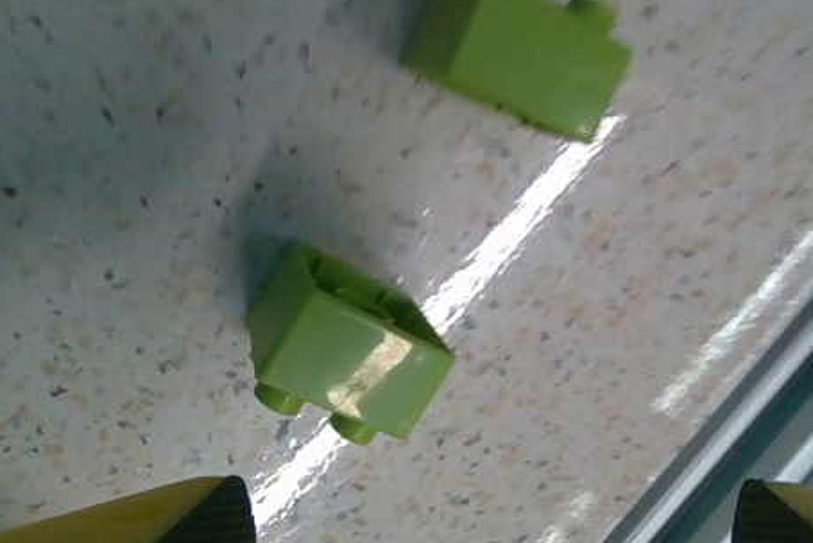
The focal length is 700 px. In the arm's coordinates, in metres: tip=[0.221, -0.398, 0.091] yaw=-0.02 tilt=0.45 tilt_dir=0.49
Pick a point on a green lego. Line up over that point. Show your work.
Green lego: at (516, 52)
Going straight down, the gripper lands at: (410, 392)
Error right in the image ≈ 0.020 m
Error up in the image ≈ 0.060 m
Image right, in the arm's axes = (cos(yaw), sin(yaw)) = (cos(-0.02), sin(-0.02)) = (1.000, -0.020)
Image up, in the arm's axes = (-sin(yaw), cos(yaw)) = (0.020, 1.000)
Move = error right × image right + error up × image up = 0.020 × (1.000, -0.020) + 0.060 × (0.020, 1.000) = (0.021, 0.060) m
Goal = tip + move = (0.221, -0.398) + (0.021, 0.060) = (0.242, -0.338) m
Distance to move = √(0.021² + 0.060²) = 0.064 m
Lined up before the move (within 0.02 m)? 0.064 ≥ 0.02, so no
